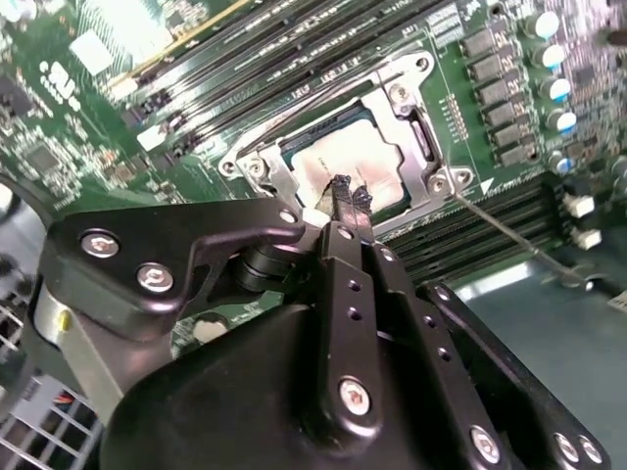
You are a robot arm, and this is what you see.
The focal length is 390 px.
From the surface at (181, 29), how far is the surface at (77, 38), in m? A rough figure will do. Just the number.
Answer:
0.04
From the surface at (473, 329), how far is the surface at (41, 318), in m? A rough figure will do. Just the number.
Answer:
0.10
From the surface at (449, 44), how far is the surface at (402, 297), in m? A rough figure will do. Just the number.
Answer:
0.11
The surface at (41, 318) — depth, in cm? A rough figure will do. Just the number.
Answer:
7
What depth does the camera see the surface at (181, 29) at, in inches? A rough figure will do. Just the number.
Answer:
6
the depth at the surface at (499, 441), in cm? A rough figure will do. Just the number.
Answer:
7
